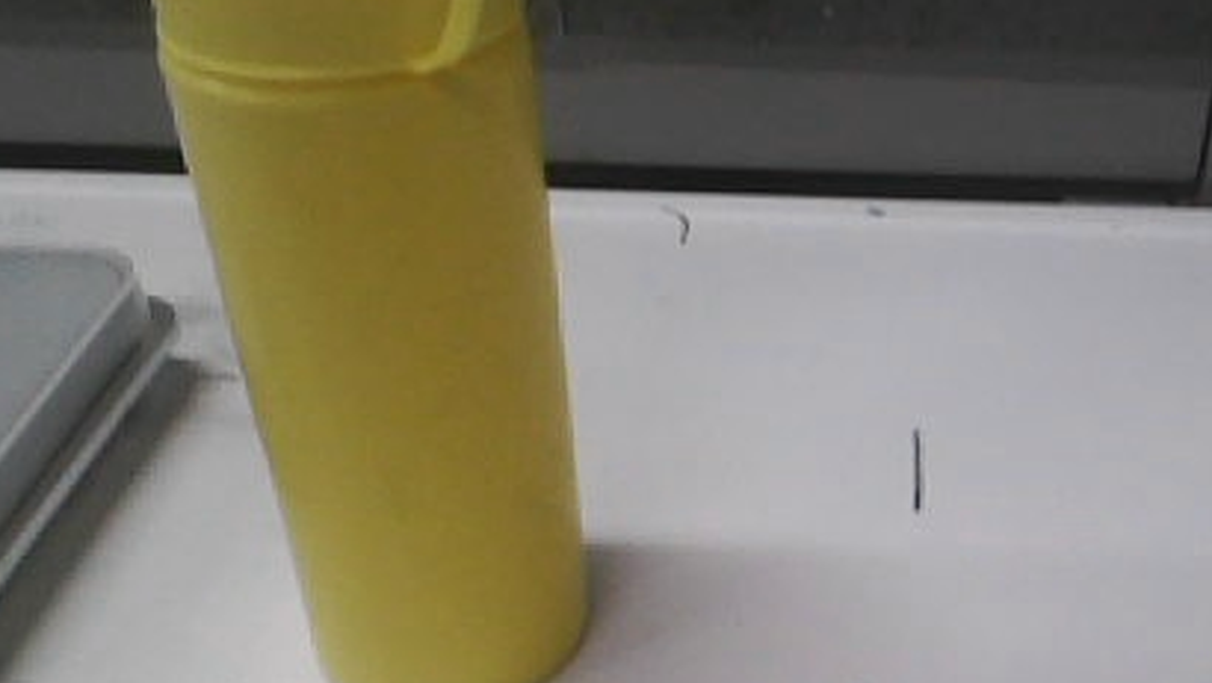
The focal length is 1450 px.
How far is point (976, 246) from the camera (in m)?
0.506
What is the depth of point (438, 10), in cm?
23.8
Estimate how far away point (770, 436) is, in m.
0.414
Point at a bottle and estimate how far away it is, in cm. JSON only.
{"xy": [388, 288], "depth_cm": 25.9}
